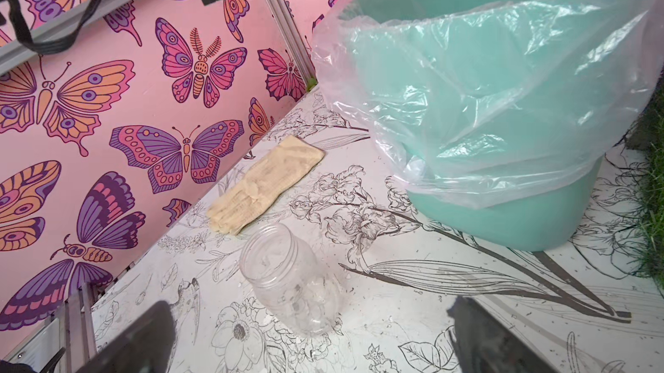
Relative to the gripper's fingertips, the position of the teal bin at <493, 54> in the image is higher.
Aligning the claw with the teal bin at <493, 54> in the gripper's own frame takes 0.11 m right and 0.06 m up.
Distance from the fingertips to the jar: 0.20 m.
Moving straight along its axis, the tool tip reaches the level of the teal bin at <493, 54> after 0.11 m.
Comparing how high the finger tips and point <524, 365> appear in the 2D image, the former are higher.
